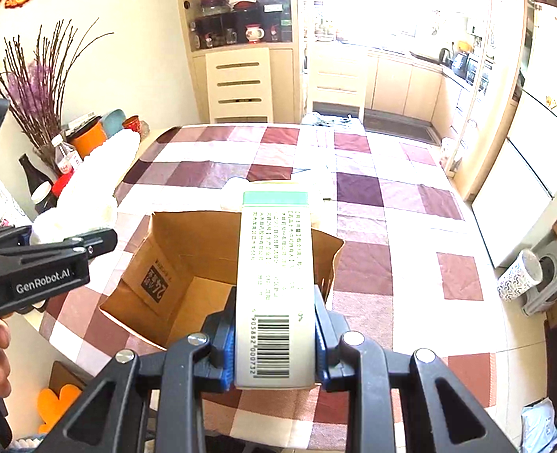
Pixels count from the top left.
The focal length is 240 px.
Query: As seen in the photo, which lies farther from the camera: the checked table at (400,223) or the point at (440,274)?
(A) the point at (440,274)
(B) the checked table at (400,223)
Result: B
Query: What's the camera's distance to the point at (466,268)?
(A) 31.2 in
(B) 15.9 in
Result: B
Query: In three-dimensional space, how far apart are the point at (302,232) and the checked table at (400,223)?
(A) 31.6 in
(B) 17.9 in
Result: B
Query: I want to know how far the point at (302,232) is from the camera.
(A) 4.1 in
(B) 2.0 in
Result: A
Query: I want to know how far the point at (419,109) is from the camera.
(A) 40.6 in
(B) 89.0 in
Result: B
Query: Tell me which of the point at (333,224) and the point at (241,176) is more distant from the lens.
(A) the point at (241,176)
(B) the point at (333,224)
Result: A
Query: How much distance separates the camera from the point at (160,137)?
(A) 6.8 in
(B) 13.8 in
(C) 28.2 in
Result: C
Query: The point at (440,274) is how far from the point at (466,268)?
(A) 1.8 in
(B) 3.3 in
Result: B
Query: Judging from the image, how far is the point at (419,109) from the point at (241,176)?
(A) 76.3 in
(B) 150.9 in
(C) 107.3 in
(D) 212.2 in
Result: C
